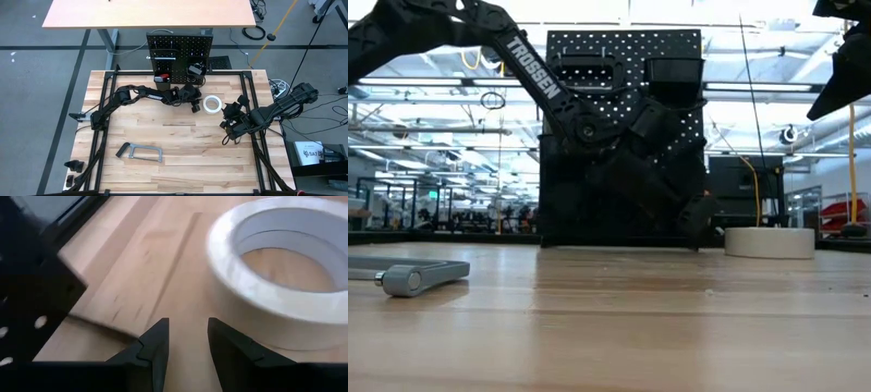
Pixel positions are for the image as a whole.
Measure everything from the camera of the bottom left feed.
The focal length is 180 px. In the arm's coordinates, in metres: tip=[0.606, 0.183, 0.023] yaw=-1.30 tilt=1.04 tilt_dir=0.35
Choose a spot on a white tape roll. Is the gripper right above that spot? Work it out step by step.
White tape roll: at (245, 288)
Spot straight below the gripper: (193, 338)
Gap right in the image ≈ 0.031 m
Gap up in the image ≈ 0.007 m
Image right, in the arm's axes = (cos(yaw), sin(yaw)) = (cos(-1.30), sin(-1.30)) = (0.267, -0.964)
Image up, in the arm's axes = (-sin(yaw), cos(yaw)) = (0.964, 0.267)
Move = gap right × image right + gap up × image up = 0.031 × (0.267, -0.964) + 0.007 × (0.964, 0.267) = (0.015, -0.028) m
Target = tip + move = (0.606, 0.183) + (0.015, -0.028) = (0.621, 0.155) m
Length of the move = √(0.015² + (-0.028)²) = 0.032 m
Lined up (within 0.02 m)? 0.032 ≥ 0.02, so no
